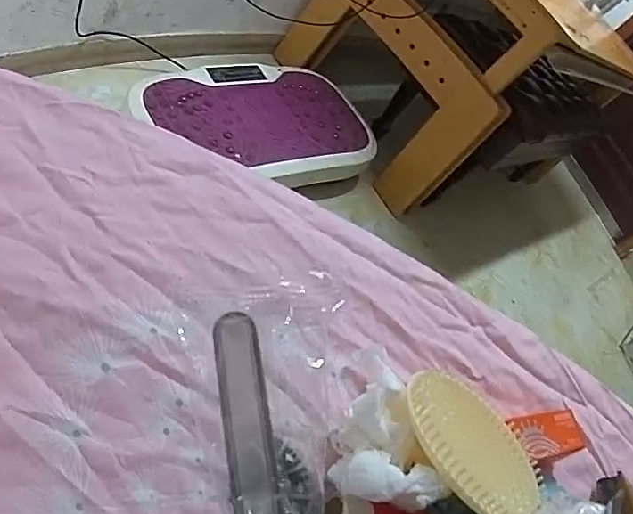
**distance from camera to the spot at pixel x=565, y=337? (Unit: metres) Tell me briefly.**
Close to 1.8 m.

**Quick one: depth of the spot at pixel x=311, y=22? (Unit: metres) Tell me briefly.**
Somewhere near 1.6 m.

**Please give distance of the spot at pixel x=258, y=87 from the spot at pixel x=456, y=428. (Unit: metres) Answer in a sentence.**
My estimate is 1.3 m.

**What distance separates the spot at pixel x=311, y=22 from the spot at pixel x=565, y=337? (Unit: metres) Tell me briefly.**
1.3 m

